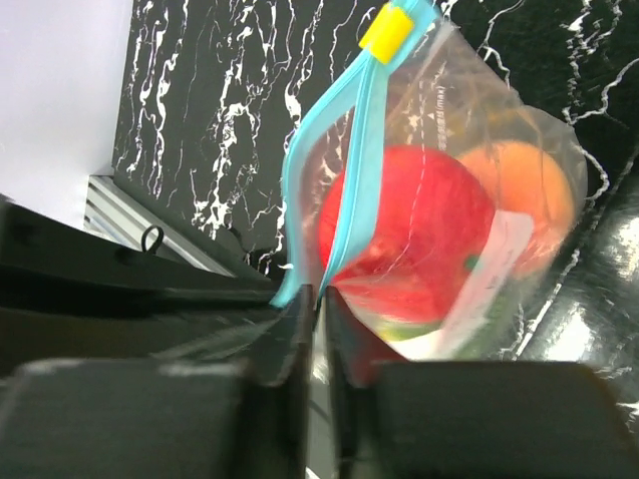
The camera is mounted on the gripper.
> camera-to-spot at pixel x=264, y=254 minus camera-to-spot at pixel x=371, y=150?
The gap is 11.6in.
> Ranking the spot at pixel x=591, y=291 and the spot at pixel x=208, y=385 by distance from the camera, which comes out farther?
The spot at pixel x=591, y=291, by depth.
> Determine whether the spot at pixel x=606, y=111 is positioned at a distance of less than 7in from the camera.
No.
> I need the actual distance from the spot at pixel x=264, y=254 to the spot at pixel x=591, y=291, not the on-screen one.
Around 11.5in, point to point.
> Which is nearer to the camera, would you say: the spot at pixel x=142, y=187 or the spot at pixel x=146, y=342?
The spot at pixel x=146, y=342 is in front.
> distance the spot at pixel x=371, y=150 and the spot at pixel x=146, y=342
Somewhere around 4.0in.
